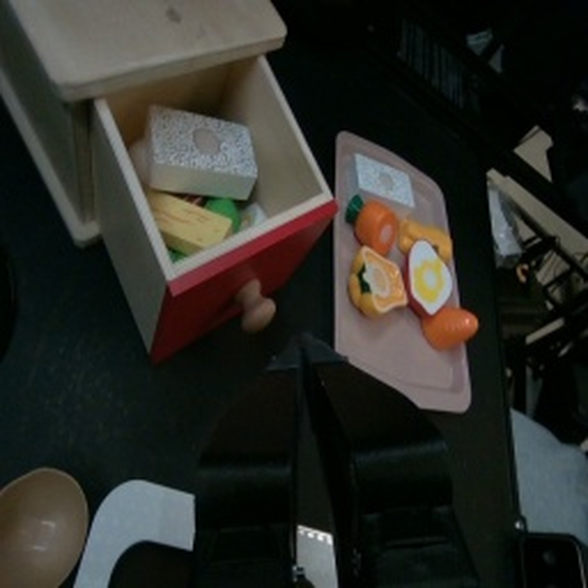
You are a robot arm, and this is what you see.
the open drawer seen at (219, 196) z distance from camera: 25 cm.
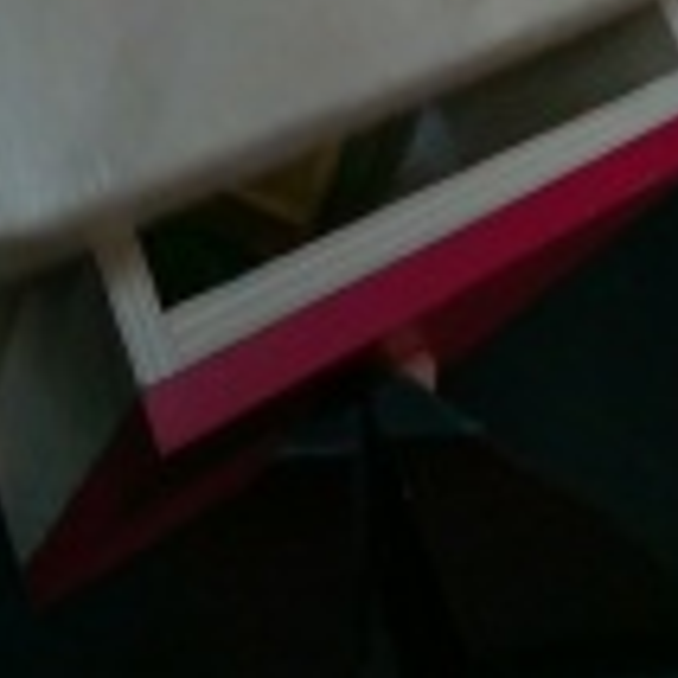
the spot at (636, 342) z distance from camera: 28 cm.
